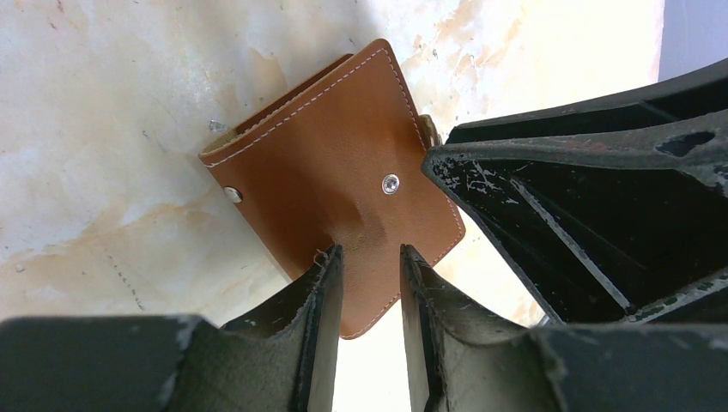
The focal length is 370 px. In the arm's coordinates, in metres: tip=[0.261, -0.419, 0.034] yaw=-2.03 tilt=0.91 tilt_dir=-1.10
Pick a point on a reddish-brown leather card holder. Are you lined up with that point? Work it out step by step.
Reddish-brown leather card holder: at (306, 159)
Where the gripper would land if lowered vertically: (359, 249)
Offset right in the image ≈ -0.026 m
Offset up in the image ≈ 0.039 m
Image right, in the arm's axes = (cos(yaw), sin(yaw)) = (cos(-2.03), sin(-2.03)) = (-0.443, -0.896)
Image up, in the arm's axes = (-sin(yaw), cos(yaw)) = (0.896, -0.443)
Move = offset right × image right + offset up × image up = -0.026 × (-0.443, -0.896) + 0.039 × (0.896, -0.443) = (0.046, 0.006) m
New position = tip + move = (0.261, -0.419) + (0.046, 0.006) = (0.307, -0.413) m
Length of the move = √(0.046² + 0.006²) = 0.046 m
Lined up (within 0.02 m)? 0.046 ≥ 0.02, so no
